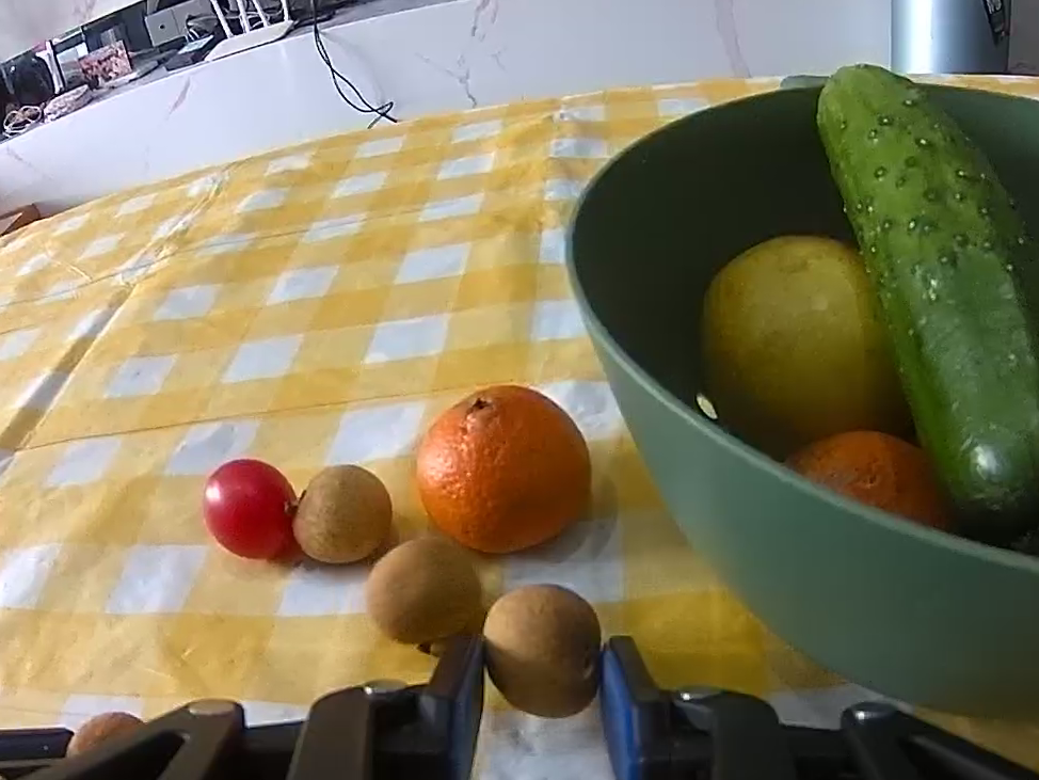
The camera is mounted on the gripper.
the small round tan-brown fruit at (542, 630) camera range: 5 inches
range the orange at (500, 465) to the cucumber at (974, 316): 4 inches
